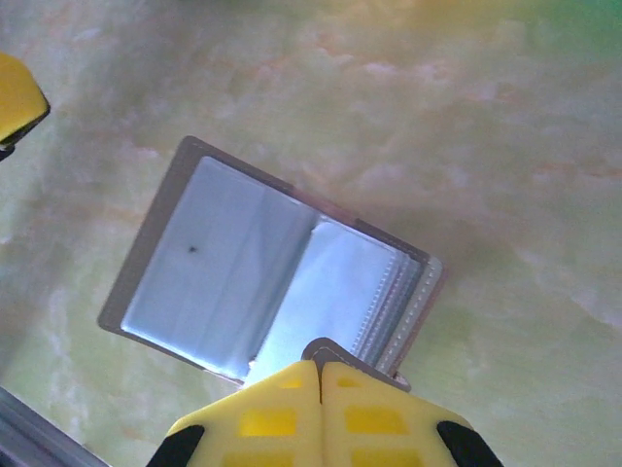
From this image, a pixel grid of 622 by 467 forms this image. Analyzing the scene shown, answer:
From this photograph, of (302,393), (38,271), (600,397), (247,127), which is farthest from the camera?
(38,271)

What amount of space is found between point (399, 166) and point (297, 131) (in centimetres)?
5.9

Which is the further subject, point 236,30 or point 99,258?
point 99,258

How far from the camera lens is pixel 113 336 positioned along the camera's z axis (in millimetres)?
238

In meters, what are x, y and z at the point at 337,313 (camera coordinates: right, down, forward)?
(0.011, 0.035, 0.169)

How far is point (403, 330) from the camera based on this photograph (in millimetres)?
161

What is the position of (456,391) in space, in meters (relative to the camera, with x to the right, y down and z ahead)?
(0.060, 0.066, 0.158)

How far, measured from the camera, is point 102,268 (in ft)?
0.815

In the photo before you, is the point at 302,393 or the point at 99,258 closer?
the point at 302,393

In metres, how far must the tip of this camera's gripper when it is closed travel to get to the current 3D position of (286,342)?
0.085

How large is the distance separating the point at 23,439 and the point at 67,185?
0.180 m

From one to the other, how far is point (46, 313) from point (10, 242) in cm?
7.3

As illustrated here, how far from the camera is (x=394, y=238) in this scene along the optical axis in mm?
171

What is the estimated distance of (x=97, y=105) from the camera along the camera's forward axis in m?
0.269

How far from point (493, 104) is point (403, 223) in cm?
6.5

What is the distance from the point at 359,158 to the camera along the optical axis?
18.7 centimetres

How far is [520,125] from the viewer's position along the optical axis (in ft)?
0.525

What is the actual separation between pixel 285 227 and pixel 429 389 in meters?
0.097

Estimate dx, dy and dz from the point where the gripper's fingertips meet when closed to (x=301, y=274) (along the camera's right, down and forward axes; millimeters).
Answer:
(-7, -17, 85)

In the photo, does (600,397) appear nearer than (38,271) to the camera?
Yes

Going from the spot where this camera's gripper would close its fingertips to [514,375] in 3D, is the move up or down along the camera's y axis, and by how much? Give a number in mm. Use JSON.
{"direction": "down", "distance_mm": 20}

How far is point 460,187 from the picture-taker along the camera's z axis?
0.167 metres

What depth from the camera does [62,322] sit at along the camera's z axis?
25.8 centimetres

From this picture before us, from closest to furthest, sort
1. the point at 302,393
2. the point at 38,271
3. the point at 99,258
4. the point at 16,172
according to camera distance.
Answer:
the point at 302,393, the point at 99,258, the point at 38,271, the point at 16,172

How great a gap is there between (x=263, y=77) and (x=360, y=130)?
69 mm

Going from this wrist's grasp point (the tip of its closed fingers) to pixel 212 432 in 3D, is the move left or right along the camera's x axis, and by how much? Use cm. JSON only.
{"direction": "left", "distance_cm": 1.8}

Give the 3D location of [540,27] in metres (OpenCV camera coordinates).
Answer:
(0.098, -0.089, 0.161)
